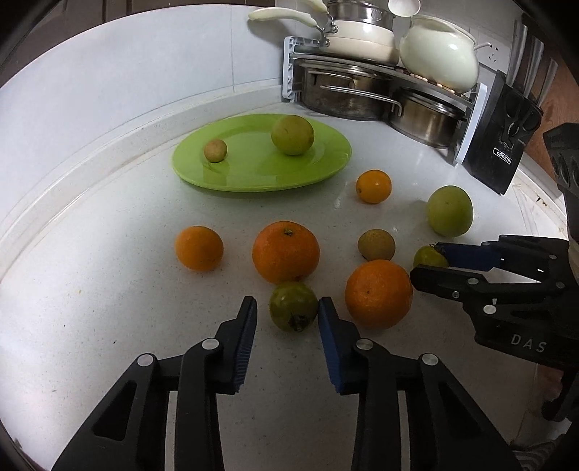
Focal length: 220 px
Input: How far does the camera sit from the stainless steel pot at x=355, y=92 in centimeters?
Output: roughly 30.4 centimeters
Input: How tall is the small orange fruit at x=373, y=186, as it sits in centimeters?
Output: roughly 2.9 centimeters
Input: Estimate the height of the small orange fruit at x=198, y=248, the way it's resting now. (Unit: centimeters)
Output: roughly 2.7 centimeters
